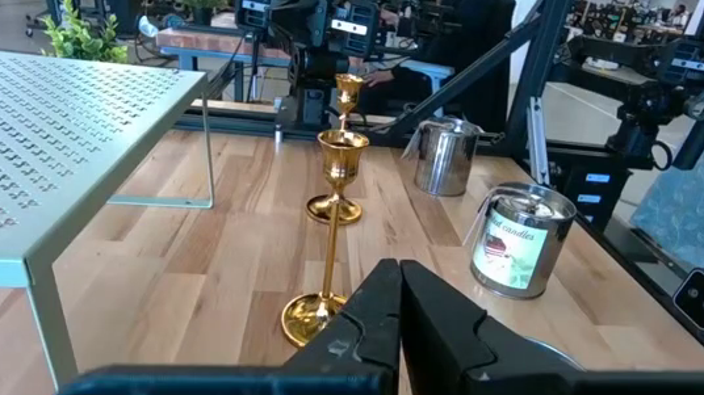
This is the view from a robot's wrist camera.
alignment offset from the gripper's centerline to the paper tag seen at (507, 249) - 126mm right, 111mm down
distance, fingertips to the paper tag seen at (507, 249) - 313mm
